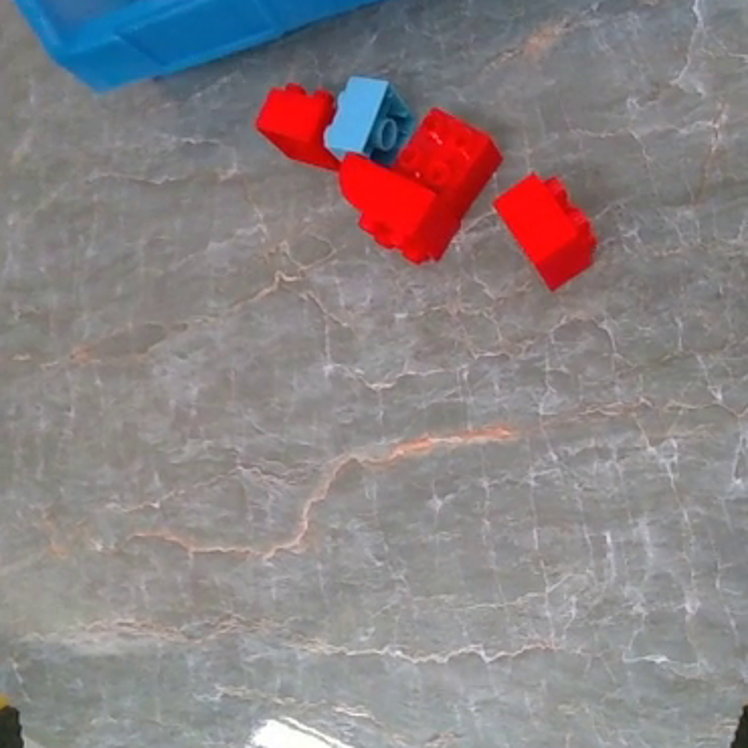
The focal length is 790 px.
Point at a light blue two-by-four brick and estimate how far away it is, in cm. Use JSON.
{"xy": [370, 126], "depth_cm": 32.3}
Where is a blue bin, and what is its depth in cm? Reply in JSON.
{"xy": [118, 19], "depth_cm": 36.1}
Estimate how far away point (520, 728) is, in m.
0.29
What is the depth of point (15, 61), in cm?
47.7
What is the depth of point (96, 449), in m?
0.40
